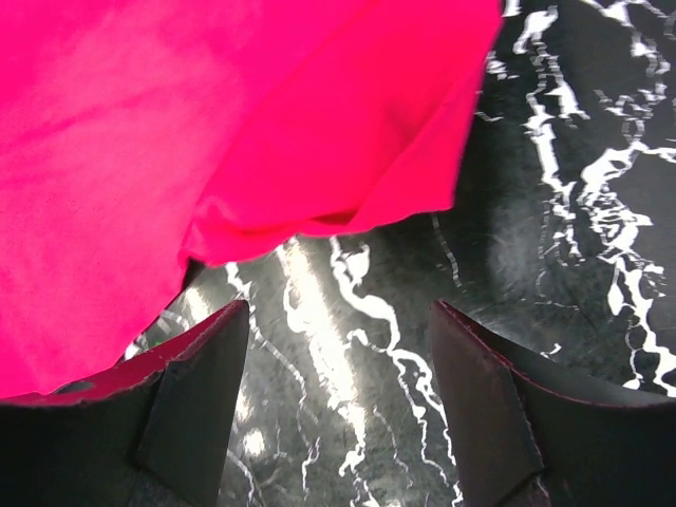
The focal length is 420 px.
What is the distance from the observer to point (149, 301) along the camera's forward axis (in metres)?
0.276

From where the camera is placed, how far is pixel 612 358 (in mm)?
220

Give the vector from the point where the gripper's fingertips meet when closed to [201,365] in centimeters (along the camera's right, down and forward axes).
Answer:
(-3.2, 0.7, -5.0)

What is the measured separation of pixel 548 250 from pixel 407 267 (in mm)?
75

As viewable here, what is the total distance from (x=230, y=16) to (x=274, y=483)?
29.3cm

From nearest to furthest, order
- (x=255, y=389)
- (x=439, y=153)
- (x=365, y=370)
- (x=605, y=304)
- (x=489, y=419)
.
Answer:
(x=489, y=419), (x=439, y=153), (x=605, y=304), (x=365, y=370), (x=255, y=389)

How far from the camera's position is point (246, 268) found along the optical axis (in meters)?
0.258

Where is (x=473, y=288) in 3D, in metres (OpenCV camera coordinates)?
(0.073, 0.017, 0.230)

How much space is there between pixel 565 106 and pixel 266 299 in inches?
7.71

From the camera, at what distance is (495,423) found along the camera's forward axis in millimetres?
86

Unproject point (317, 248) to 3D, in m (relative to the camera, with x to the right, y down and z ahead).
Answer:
(-0.015, -0.005, 0.245)

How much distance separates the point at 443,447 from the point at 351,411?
0.060 metres

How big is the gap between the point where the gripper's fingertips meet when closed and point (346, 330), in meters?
0.105

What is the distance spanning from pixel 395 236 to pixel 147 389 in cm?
17.6

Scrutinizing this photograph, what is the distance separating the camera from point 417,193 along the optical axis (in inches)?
7.78

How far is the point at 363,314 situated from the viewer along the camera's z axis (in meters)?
0.247

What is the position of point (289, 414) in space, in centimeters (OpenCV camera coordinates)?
(-3.4, 10.3, 27.2)

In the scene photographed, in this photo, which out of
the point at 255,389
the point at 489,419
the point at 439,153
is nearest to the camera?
the point at 489,419

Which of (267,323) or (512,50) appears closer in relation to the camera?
(512,50)

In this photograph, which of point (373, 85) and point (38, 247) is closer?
point (373, 85)

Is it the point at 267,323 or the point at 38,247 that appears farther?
the point at 38,247

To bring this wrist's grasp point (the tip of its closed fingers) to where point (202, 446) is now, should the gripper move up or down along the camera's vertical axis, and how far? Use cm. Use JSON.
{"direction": "down", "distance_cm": 2.6}

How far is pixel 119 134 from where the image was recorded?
0.801 feet

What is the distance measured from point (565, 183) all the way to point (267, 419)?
0.230 m

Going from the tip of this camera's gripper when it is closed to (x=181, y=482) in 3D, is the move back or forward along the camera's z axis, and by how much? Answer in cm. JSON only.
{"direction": "back", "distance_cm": 6.2}

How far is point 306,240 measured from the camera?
0.246 meters

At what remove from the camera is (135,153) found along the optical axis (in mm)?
244
